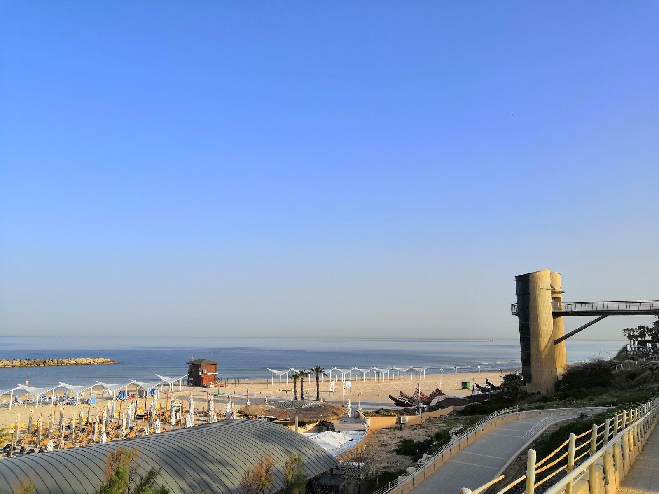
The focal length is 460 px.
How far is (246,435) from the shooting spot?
721 inches

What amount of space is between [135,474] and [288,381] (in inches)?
2685

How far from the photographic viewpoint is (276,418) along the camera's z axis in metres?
30.2

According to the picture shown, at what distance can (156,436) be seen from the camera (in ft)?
56.9

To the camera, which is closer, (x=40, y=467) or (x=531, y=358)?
(x=40, y=467)

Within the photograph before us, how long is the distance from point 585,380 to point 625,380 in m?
4.36

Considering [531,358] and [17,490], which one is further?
[531,358]

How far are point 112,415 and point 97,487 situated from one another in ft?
83.7

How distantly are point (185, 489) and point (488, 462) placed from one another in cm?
1081

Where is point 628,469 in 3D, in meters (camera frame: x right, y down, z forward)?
(5.82, 4.33, 8.98)

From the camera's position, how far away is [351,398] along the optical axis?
182 ft

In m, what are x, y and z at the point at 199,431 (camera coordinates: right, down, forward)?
(-5.15, 7.28, 18.23)

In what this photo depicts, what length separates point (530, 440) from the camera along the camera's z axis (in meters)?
19.9

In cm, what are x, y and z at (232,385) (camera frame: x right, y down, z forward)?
(-1512, 2170, 7225)

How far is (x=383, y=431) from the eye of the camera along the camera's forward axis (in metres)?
31.3

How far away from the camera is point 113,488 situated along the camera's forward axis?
988cm

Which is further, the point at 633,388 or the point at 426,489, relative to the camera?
the point at 633,388

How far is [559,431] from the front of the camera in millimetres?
18125

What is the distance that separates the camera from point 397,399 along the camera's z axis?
161 ft

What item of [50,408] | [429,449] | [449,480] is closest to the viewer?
[449,480]

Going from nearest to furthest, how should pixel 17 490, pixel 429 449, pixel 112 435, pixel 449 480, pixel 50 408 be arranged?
pixel 17 490 → pixel 449 480 → pixel 429 449 → pixel 112 435 → pixel 50 408

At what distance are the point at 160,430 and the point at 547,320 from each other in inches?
1215

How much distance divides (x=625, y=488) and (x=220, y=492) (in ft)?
36.1
